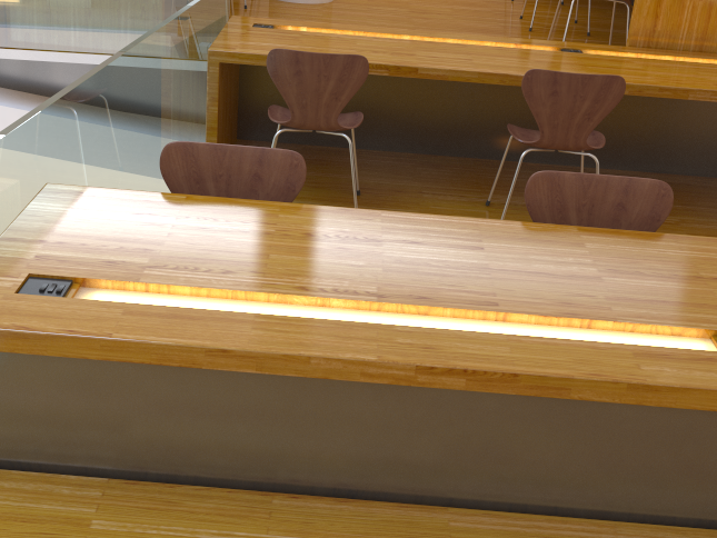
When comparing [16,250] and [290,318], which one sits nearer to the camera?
[290,318]

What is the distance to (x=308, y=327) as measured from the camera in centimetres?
191

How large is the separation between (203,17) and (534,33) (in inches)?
102

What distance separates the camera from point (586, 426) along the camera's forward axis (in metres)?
1.88

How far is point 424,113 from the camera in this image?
481 centimetres

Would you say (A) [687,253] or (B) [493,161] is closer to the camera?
(A) [687,253]

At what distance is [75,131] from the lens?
108 inches

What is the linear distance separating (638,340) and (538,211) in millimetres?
687

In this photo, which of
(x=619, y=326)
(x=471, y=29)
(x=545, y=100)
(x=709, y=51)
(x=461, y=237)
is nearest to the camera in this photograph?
(x=619, y=326)

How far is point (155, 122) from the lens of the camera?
357cm

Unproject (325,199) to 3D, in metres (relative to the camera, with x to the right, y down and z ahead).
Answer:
(-0.14, -0.30, 4.22)

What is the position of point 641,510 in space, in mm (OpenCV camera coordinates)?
(554, 473, 1965)

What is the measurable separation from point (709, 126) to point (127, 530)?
153 inches

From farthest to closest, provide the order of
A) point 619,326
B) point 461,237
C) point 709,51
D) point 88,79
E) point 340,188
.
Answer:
point 709,51 → point 340,188 → point 88,79 → point 461,237 → point 619,326

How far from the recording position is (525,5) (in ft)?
21.0

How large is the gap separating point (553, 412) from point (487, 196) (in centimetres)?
263

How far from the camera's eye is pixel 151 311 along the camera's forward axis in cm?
191

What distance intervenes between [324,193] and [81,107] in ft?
5.38

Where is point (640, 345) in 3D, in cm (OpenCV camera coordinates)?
(55, 15, 196)

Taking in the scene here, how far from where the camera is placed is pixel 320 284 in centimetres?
209

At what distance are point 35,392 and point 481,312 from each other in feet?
2.95

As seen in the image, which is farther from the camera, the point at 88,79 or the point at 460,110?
the point at 460,110

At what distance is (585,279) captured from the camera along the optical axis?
2222 mm
